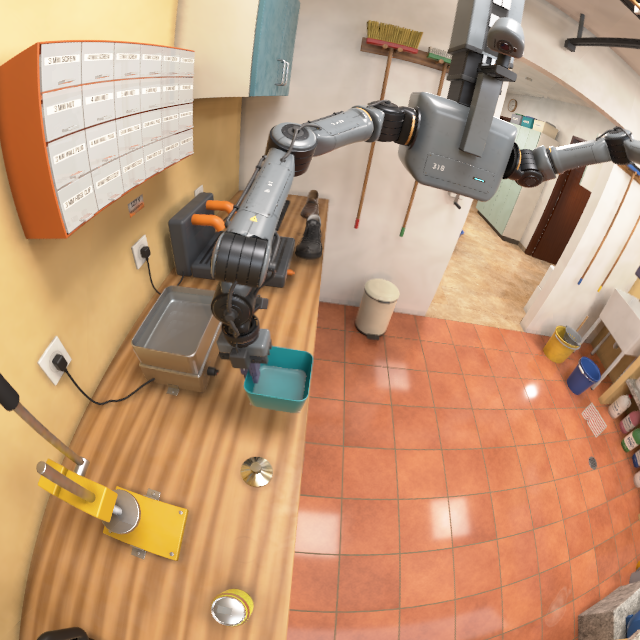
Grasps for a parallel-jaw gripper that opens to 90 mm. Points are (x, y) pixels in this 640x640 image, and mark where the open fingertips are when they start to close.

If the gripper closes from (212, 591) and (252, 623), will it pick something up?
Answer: Yes

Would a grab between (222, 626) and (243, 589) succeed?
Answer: Yes

